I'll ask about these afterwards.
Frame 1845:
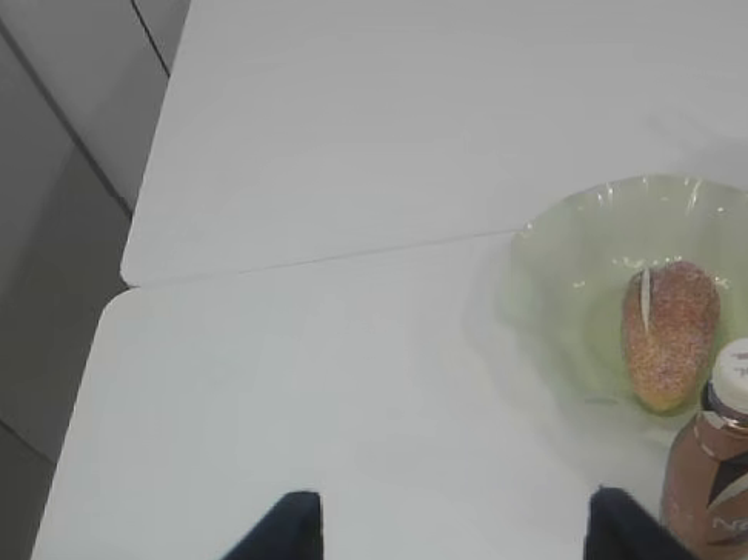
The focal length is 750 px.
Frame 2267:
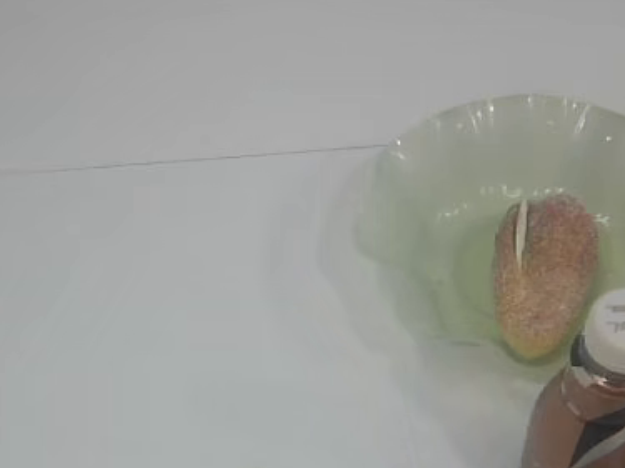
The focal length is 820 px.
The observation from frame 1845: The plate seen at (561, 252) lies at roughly 56.7 cm from the camera.
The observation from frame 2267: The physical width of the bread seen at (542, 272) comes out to 6.2 cm.
